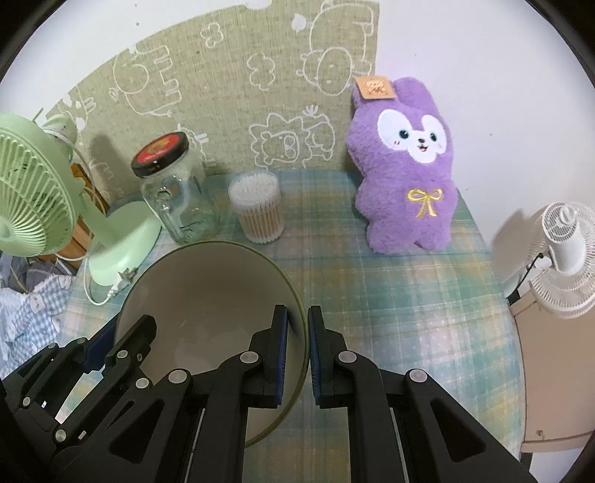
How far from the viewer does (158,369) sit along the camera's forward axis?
0.397 feet

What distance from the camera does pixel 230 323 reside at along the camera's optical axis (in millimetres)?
156

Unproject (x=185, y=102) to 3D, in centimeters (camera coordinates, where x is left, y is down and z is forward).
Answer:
(15.6, -21.4, 24.1)

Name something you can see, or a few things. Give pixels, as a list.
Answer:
- white fan [565,253]

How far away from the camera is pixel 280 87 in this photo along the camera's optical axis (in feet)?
0.775

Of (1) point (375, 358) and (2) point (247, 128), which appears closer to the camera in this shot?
(1) point (375, 358)

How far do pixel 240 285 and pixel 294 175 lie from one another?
0.244 metres

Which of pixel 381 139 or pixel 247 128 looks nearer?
pixel 381 139

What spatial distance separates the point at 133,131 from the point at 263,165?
0.237m

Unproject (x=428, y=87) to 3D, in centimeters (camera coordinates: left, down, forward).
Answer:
(-18.0, -22.8, 21.0)

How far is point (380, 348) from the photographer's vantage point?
0.665 ft

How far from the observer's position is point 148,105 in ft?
0.760

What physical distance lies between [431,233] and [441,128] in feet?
0.418

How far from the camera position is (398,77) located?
0.674 ft

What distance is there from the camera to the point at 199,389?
0.064 meters

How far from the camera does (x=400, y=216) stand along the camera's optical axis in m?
0.222

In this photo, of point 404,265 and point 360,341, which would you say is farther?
point 404,265

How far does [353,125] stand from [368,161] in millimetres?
47
